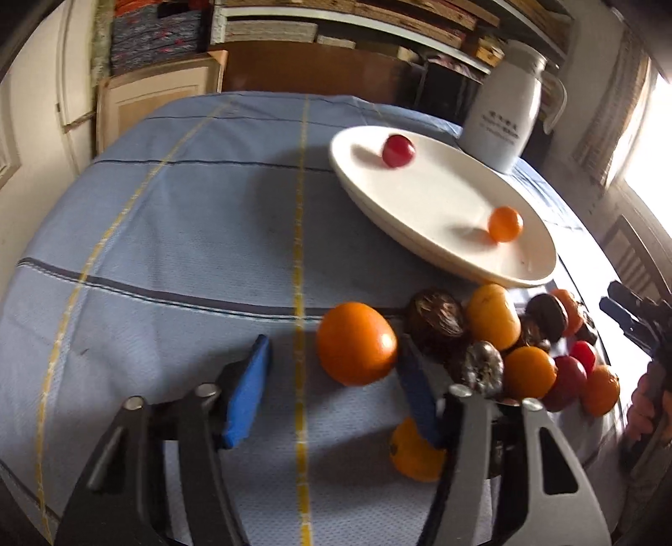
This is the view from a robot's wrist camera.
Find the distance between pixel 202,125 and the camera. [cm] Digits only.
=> 29.8
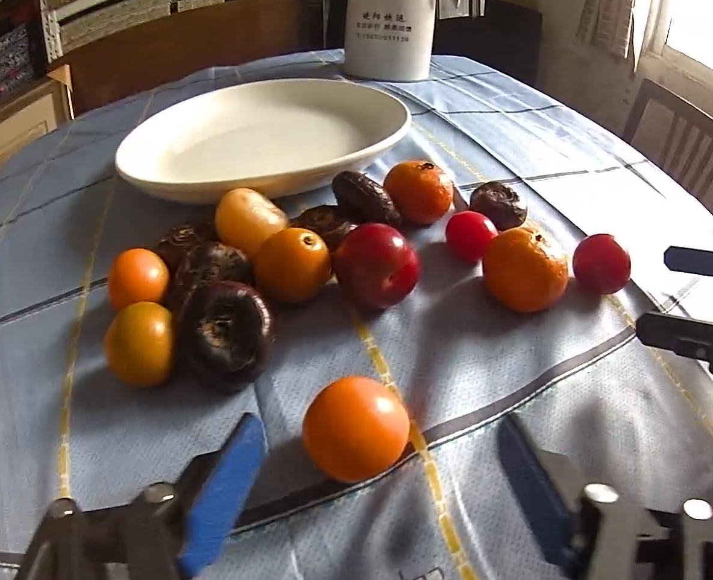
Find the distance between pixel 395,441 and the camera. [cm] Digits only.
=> 11.4
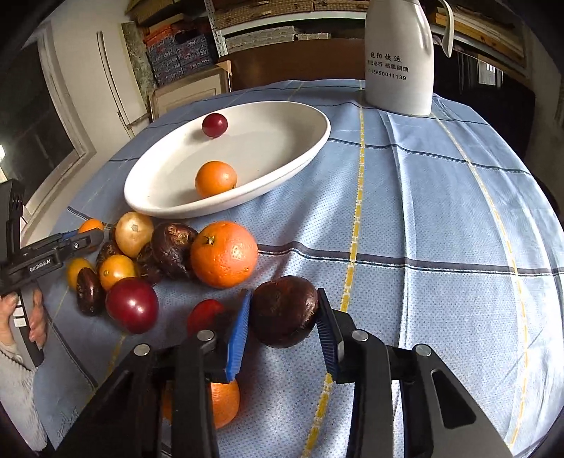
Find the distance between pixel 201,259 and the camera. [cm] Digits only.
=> 12.5
